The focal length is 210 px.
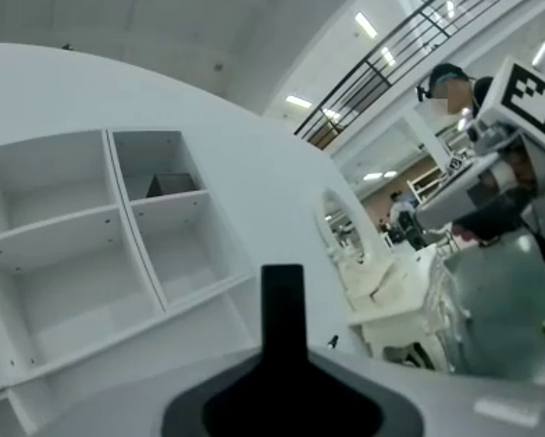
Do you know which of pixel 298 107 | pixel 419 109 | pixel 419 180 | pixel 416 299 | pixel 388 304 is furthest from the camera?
pixel 419 180

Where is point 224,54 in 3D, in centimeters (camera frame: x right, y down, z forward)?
(-98.6, -343.8, 382.9)

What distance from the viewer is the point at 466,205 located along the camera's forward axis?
151mm

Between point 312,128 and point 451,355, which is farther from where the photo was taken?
point 312,128

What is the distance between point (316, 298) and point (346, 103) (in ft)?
12.616

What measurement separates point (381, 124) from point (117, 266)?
3.906m

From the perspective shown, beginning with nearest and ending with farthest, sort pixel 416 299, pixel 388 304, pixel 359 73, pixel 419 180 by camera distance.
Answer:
1. pixel 416 299
2. pixel 388 304
3. pixel 359 73
4. pixel 419 180

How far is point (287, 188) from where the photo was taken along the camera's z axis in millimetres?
1426

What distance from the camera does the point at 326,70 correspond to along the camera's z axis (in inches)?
154.48

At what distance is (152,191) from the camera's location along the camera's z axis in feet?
2.192

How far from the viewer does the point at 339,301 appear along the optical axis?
1157mm

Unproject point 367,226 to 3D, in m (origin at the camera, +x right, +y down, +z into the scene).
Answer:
(0.874, 0.058, 1.831)

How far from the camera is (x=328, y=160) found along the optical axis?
2174 mm

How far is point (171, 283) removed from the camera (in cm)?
69.7

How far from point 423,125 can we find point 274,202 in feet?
10.118

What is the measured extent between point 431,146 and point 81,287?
4039 mm

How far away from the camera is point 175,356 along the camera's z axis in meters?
0.571

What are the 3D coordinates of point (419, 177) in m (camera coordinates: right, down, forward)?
(4.448, -1.350, 5.658)

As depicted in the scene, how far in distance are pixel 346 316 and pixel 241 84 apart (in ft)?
16.278

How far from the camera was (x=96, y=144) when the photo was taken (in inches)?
23.64

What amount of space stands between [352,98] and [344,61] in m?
0.974

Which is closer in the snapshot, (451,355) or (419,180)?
(451,355)
